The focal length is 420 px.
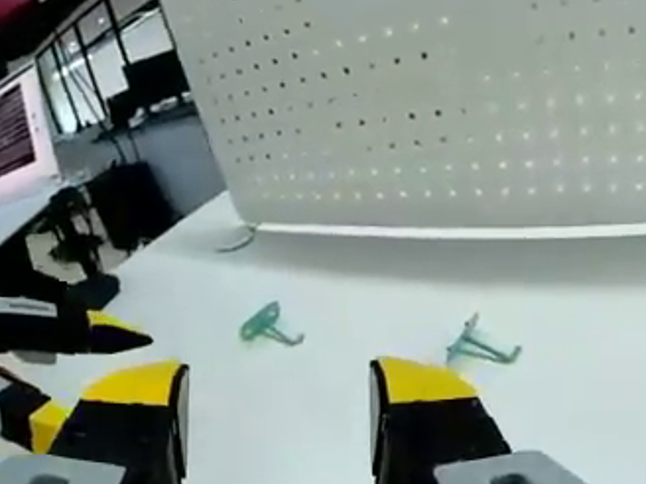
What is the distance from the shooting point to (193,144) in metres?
2.22

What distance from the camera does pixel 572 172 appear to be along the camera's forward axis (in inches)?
12.12

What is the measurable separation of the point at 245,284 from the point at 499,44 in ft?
1.11

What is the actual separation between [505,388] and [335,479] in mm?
116

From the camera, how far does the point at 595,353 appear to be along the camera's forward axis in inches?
8.96

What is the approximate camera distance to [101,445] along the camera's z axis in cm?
6.3

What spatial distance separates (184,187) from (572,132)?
2.36 metres

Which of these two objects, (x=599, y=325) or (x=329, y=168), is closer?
(x=599, y=325)

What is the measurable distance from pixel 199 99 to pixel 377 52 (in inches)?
9.58

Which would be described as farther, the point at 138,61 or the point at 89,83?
the point at 89,83

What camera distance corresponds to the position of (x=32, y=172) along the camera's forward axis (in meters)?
0.64

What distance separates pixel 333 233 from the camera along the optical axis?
48.4 cm

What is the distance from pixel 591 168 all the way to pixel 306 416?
0.29 meters

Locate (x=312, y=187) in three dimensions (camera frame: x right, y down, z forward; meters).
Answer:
(-0.012, -0.060, 0.462)

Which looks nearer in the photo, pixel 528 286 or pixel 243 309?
pixel 528 286

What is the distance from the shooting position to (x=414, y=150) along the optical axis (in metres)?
0.37

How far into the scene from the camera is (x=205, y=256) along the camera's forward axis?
52.0 centimetres

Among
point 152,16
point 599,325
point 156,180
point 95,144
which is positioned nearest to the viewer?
point 599,325

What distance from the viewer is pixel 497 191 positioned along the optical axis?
35.5 cm

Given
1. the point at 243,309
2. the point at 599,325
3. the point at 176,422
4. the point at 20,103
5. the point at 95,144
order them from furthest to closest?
1. the point at 95,144
2. the point at 20,103
3. the point at 243,309
4. the point at 599,325
5. the point at 176,422

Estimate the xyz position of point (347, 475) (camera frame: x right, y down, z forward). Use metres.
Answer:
(0.018, 0.138, 0.218)

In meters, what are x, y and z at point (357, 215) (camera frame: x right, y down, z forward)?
(0.038, -0.028, 0.452)

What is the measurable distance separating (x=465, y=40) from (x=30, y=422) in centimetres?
37.5
